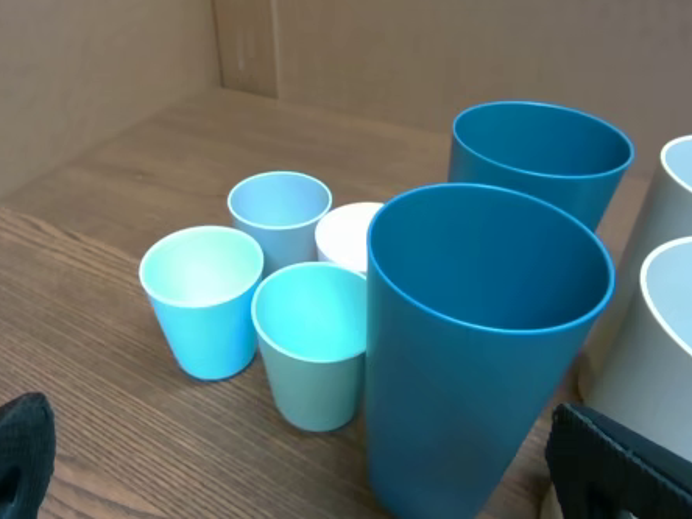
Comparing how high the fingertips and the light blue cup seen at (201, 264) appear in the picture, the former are lower.
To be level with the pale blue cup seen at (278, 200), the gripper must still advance 12.2 inches.
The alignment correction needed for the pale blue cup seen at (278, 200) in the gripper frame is 0.9 inches left and 3.1 inches down.
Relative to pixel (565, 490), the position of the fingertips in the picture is higher.
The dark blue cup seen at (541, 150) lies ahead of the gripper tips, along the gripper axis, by 9.1 inches.
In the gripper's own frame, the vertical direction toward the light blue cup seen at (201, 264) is down.
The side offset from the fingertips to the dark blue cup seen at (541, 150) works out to 5.7 inches right.
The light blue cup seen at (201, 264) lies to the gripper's left.
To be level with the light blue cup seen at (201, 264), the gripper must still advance 9.4 inches.
